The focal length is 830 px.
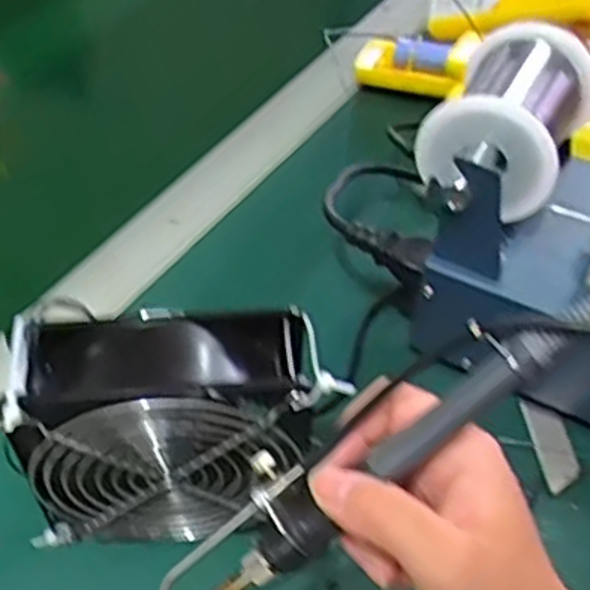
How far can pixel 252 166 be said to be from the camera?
57.0cm

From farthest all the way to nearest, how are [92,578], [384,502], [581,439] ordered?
[581,439], [92,578], [384,502]

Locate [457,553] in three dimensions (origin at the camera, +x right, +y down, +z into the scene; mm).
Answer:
(53, 84, 267)

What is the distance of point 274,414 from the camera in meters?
0.318

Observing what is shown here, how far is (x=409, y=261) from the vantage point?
0.437 meters

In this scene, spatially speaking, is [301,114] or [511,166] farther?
[301,114]

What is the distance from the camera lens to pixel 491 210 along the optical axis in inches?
15.28

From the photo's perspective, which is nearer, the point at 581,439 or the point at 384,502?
the point at 384,502

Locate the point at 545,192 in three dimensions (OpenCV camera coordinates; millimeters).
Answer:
(114, -45, 400)

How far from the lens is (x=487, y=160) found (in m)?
0.405

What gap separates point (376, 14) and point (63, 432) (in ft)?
1.568

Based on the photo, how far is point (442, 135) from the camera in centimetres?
40.3

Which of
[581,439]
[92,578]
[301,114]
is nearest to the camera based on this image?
[92,578]

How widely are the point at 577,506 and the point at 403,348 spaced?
0.125m

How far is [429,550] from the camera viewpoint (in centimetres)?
26.6

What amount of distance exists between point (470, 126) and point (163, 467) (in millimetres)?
208

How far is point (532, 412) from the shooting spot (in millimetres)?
443

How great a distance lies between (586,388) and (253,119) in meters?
0.301

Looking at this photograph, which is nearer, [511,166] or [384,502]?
[384,502]

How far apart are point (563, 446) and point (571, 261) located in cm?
9.4

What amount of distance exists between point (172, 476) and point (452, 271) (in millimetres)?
170

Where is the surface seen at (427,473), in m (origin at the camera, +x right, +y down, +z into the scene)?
(0.048, 0.066, 0.303)

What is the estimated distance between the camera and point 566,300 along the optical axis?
1.321 feet
